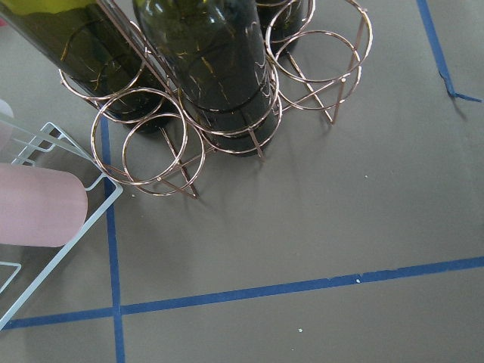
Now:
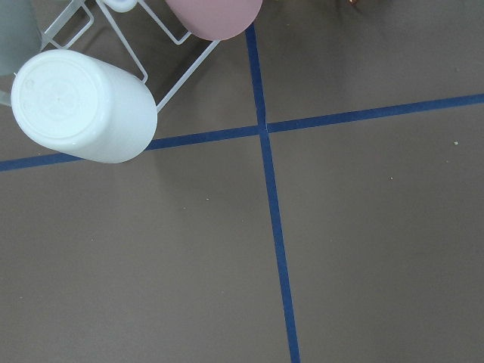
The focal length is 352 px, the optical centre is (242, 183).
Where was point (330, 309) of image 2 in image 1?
out of view
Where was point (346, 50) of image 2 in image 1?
[192, 238]
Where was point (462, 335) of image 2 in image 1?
out of view
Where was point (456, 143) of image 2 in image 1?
[300, 330]
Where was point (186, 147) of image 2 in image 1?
[51, 326]
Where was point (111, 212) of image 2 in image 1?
out of view
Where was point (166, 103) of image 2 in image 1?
[39, 286]
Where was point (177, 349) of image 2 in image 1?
out of view
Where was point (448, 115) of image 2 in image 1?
[290, 300]
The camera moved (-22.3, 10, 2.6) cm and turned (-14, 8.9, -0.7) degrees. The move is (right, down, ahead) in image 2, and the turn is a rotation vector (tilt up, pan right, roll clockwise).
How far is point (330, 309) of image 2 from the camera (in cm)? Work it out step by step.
In image 1: out of view, so can't triangulate
Depth ≈ 37.4 cm
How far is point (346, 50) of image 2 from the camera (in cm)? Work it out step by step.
In image 1: (192, 238)
Lens distortion: small
Corrected for the turn = (192, 238) rotated by (14, -8.9, 0.7) degrees = (135, 151)
Disparity in x = 135 - 346 = -211 px
Pixels from centre = 135 - 242 = -107 px
Depth = (focal length * move right - pixels from centre * move ahead) / disparity = (352 * (-22.3) - (-107) * 2.6) / (-211) = (-7849.6 - (-278.2)) / (-211) = -7571.4 / (-211) = 35.9 cm
